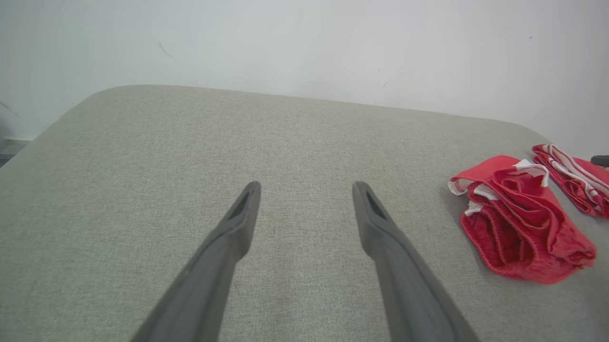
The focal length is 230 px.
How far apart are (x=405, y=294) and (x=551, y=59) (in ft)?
3.222

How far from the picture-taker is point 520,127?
58.1 cm

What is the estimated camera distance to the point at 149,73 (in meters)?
0.573

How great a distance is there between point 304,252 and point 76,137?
33.1cm

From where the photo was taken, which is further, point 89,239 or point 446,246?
point 446,246

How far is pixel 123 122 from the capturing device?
32.1 centimetres

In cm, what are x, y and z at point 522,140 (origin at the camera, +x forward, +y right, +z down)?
(48.8, 48.8, -5.2)

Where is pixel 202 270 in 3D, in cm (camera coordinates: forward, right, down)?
(6.4, -2.8, 3.0)

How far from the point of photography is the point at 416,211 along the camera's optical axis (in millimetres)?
266

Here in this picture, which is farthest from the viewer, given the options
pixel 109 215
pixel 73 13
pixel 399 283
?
pixel 73 13

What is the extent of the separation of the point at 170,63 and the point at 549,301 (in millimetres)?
781

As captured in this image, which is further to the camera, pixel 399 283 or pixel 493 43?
pixel 493 43

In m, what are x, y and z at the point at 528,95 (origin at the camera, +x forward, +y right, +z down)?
(0.705, 0.733, -0.222)

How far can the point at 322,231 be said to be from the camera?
0.230 meters

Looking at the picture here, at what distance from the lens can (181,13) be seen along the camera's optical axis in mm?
497

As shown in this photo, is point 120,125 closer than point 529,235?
No

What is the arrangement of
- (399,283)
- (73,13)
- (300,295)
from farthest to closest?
1. (73,13)
2. (300,295)
3. (399,283)

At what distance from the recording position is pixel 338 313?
0.614 feet

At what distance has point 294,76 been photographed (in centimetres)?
61.0

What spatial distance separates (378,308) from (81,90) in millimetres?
810

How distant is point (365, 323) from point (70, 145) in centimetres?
39.0

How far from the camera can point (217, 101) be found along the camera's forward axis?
39.7cm

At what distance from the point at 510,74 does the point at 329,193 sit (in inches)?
30.44
